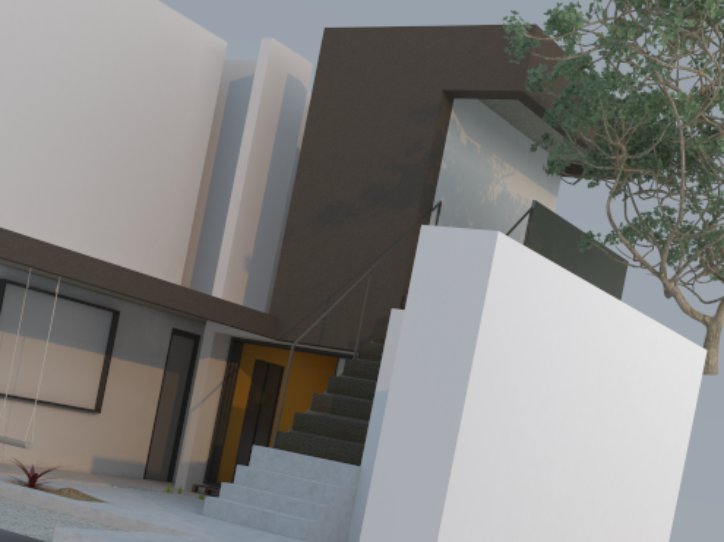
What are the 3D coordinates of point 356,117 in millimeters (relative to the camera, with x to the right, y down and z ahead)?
(-78, -1769, 15454)

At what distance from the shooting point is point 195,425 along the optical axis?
16093 millimetres

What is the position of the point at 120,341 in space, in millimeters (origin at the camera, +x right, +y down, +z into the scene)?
(-2997, 858, 15948)

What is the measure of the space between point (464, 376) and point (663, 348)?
3.18 m

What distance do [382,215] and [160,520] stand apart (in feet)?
18.4

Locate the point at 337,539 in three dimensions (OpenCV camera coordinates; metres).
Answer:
(-0.22, 2.47, 11.73)

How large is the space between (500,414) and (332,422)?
533 cm

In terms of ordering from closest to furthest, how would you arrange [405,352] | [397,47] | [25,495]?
[405,352] → [25,495] → [397,47]

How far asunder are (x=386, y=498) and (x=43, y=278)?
8486 mm

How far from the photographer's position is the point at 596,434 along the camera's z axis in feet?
29.2

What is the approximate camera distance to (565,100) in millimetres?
13003

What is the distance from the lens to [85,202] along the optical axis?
1525cm

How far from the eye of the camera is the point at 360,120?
15.4m

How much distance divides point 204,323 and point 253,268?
44.5 inches

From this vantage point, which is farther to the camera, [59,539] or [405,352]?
[59,539]

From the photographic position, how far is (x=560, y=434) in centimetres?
838

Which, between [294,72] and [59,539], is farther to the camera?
[294,72]

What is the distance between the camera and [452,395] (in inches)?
283

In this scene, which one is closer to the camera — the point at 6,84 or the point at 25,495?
the point at 25,495

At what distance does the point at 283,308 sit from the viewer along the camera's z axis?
50.6 ft

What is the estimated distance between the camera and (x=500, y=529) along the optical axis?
25.4 ft

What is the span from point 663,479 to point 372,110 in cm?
657

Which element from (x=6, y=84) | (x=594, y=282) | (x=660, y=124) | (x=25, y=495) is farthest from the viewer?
(x=594, y=282)
